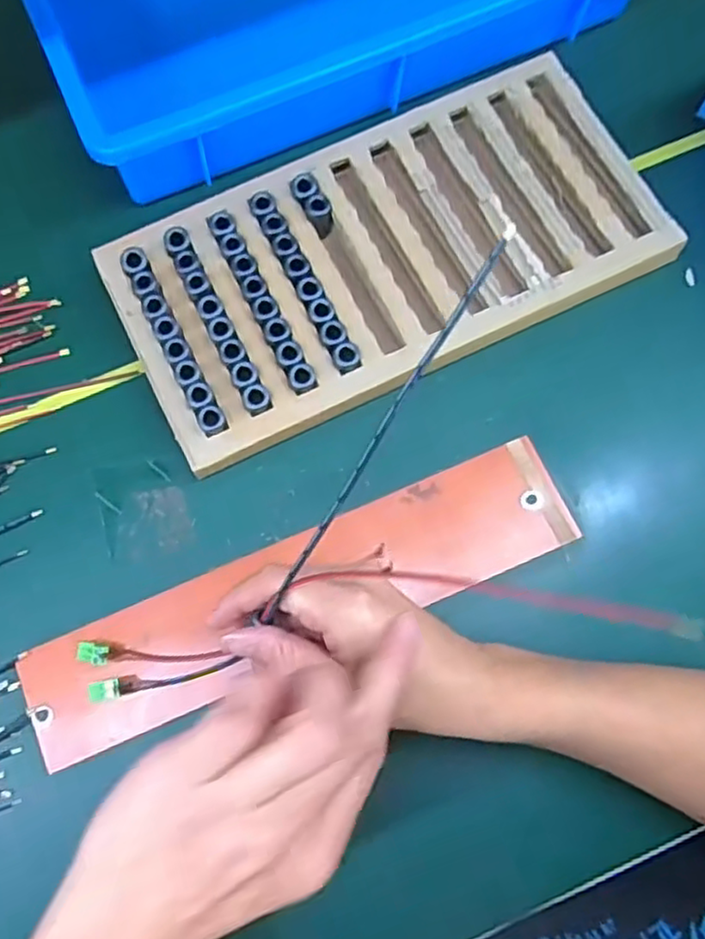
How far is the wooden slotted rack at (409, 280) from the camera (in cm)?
47.2
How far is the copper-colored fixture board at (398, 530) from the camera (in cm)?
41.7
